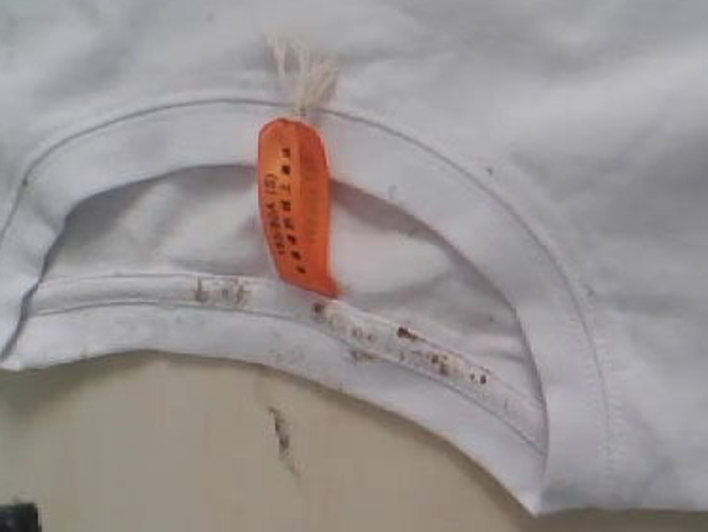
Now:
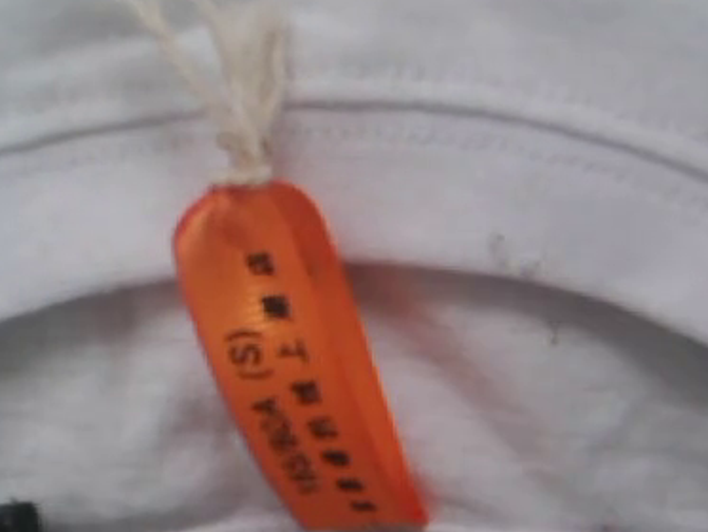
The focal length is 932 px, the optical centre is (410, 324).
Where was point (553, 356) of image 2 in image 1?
[406, 244]
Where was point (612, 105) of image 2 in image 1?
[451, 146]
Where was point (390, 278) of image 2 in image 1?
[349, 191]
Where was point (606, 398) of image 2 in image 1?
[424, 269]
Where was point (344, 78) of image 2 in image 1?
[352, 107]
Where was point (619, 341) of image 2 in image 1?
[434, 245]
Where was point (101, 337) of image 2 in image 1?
[234, 182]
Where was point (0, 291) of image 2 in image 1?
[204, 152]
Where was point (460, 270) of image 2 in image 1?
[377, 195]
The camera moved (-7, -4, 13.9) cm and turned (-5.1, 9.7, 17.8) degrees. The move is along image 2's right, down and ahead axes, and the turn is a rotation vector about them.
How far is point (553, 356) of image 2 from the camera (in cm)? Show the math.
Match in image 1: (406, 244)
Lens distortion: small
With the camera's turn undone = (406, 244) rotated by (5.1, -9.7, -17.8) degrees = (210, 189)
Parallax in x = 210 − 553 = -343 px
Pixels from centre = 210 − 410 = -200 px
Depth = (focal length × move right − pixels from centre × move ahead) ÷ parallax = (932 × (-7) − (-200) × 13.9) ÷ (-343) = (-6524 − (-2780)) ÷ (-343) = -3744 ÷ (-343) = 10.9 cm
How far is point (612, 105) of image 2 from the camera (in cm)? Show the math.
Match in image 1: (451, 146)
Lens distortion: small
With the camera's turn undone = (451, 146) rotated by (5.1, -9.7, -17.8) degrees = (222, 77)
Parallax in x = 222 − 612 = -390 px
Pixels from centre = 222 − 410 = -188 px
Depth = (focal length × move right − pixels from centre × move ahead) ÷ parallax = (932 × (-7) − (-188) × 13.9) ÷ (-390) = (-6524 − (-2613.2)) ÷ (-390) = -3910.8 ÷ (-390) = 10.0 cm
